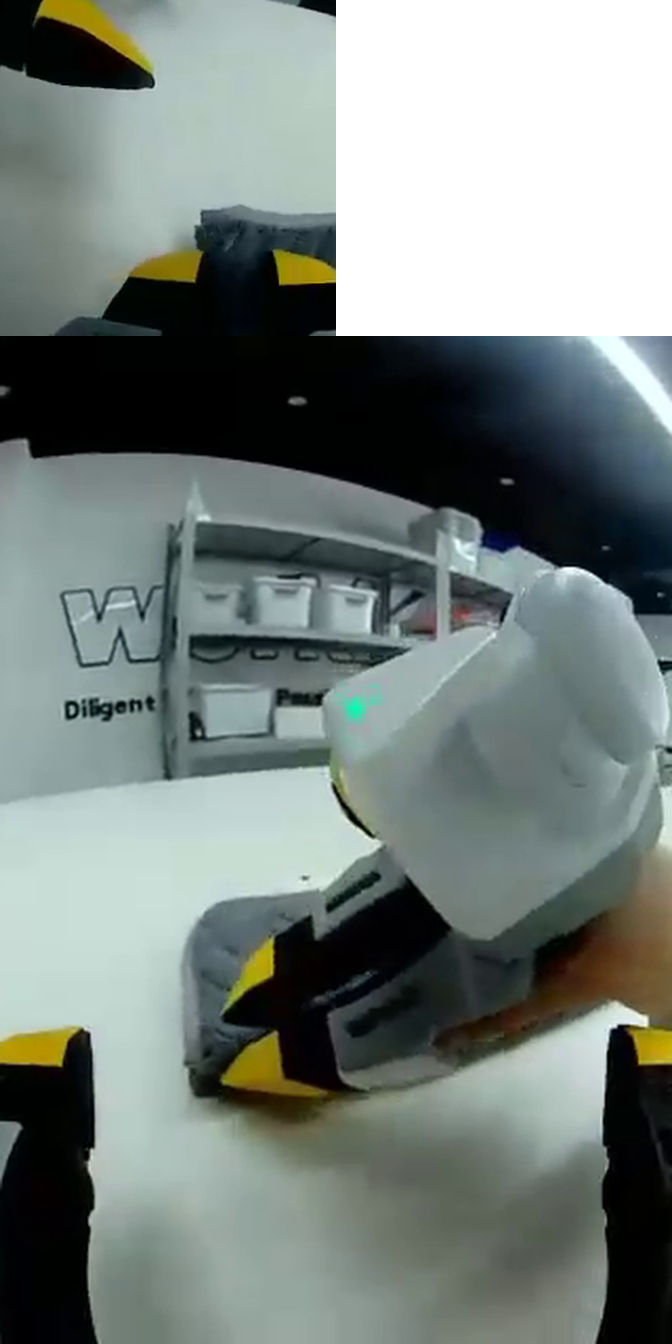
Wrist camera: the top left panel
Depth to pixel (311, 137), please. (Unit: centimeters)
21.7
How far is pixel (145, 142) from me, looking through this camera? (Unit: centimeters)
18.7
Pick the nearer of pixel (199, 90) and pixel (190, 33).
pixel (199, 90)
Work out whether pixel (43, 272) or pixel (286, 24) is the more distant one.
pixel (286, 24)
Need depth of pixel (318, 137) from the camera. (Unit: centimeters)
21.9
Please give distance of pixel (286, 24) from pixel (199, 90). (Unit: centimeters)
21.8
